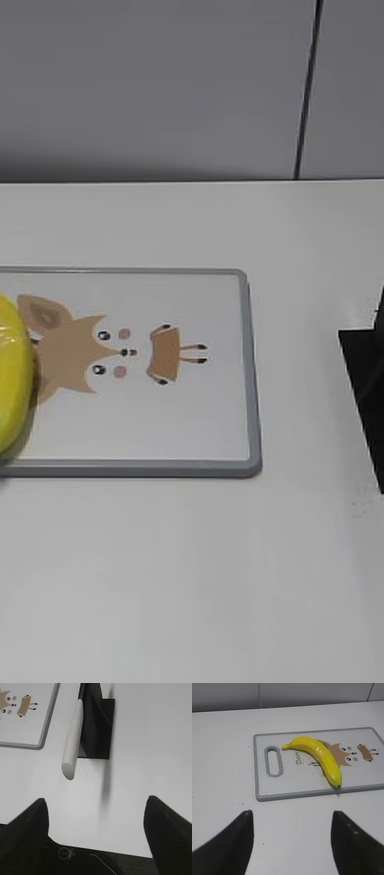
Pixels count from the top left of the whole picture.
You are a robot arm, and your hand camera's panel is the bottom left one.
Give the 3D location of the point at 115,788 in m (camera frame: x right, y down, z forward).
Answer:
(0.041, 0.020, 0.412)

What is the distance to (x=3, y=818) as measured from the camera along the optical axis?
0.435m

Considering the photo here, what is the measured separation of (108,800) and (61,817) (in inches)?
4.13

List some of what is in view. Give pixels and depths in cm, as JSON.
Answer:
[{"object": "knife handle", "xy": [72, 739], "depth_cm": 29.1}]

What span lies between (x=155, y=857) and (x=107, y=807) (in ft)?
0.980

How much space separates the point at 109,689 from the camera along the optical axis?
48.4cm

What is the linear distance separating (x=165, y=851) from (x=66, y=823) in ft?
1.098

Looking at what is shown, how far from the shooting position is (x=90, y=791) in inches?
16.49

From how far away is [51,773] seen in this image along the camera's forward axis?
44.5 centimetres

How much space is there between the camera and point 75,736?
0.294 m

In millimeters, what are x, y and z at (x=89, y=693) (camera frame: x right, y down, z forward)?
(-11, -152, 346)

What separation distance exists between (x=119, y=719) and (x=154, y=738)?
0.091m

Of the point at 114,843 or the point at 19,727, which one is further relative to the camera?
the point at 19,727

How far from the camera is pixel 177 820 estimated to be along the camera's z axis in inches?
3.52

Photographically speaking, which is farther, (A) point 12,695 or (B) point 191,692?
(A) point 12,695

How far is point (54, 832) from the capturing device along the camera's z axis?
1.339 feet

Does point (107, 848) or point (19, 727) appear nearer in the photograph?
point (107, 848)

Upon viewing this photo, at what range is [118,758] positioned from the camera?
429mm
